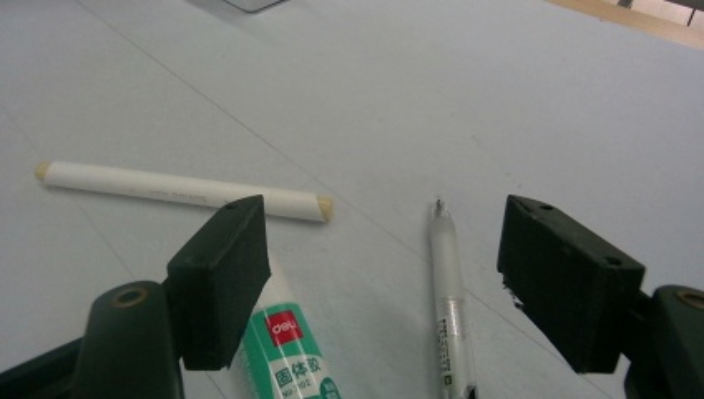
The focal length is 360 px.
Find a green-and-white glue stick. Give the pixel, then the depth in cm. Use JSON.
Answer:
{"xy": [286, 349], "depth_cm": 11.1}

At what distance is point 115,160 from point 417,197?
0.163 metres

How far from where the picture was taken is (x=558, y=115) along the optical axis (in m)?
0.227

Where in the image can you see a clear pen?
(449, 291)

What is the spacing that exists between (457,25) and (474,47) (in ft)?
0.115

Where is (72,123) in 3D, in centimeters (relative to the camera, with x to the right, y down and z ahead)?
(-16.5, -4.5, 21.2)

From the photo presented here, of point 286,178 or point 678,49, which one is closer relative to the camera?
point 286,178

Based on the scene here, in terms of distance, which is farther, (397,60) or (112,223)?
(397,60)

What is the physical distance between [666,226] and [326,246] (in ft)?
0.552

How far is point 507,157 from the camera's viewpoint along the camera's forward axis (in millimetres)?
203

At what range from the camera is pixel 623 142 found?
8.43 inches

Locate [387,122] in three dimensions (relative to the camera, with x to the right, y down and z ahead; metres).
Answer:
(0.023, -0.047, 0.219)

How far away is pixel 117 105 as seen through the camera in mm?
224

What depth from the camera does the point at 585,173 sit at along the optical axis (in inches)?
7.75

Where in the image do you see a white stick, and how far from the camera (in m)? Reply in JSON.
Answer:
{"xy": [183, 187], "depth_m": 0.170}

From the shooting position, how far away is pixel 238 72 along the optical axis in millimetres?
248

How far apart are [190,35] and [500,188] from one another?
252 mm

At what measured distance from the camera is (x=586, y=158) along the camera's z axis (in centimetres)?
20.4

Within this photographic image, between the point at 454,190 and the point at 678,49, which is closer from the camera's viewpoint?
the point at 454,190

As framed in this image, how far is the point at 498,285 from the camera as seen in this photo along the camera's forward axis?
15.5 cm
